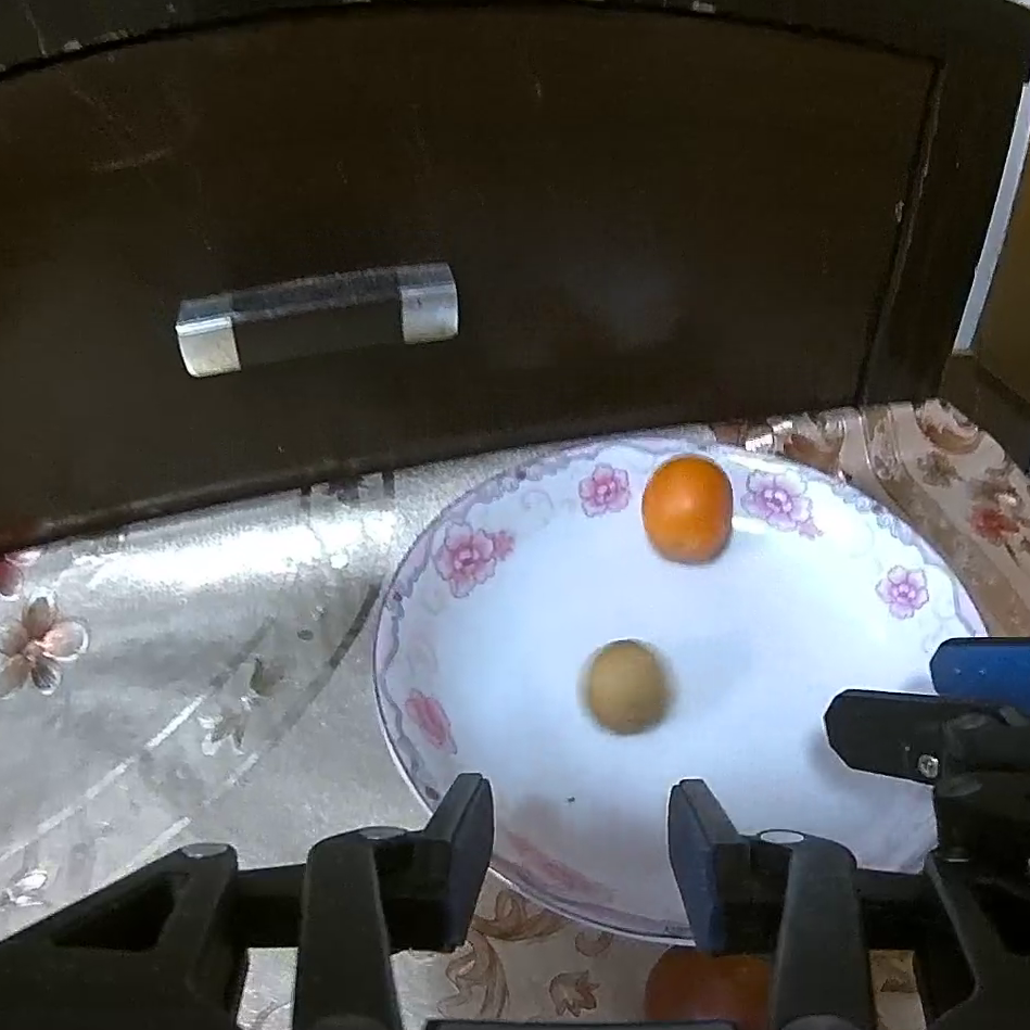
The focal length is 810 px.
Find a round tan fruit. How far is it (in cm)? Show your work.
Position in the image: (627, 687)
Opposite edges: (609, 645), (642, 732)
Span in pixels = sqrt((642 - 609)^2 + (732 - 645)^2) = 93 px
Actual span: about 2.7 cm
Distance = focal length * actual span / span in pixels = 810 * 2.7 / 93 = 23.5 cm
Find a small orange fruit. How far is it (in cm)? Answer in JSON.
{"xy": [686, 508], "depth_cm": 26.4}
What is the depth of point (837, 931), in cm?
7.7
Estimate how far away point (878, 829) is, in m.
0.20
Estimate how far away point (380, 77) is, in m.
0.20
